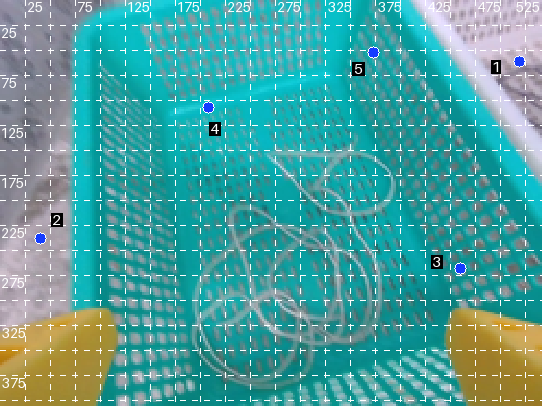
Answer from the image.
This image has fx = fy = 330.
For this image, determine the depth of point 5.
29.1 centimetres

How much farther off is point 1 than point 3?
11.2 centimetres

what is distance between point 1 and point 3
25.9 centimetres

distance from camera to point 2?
30.9 centimetres

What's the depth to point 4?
35.3 centimetres

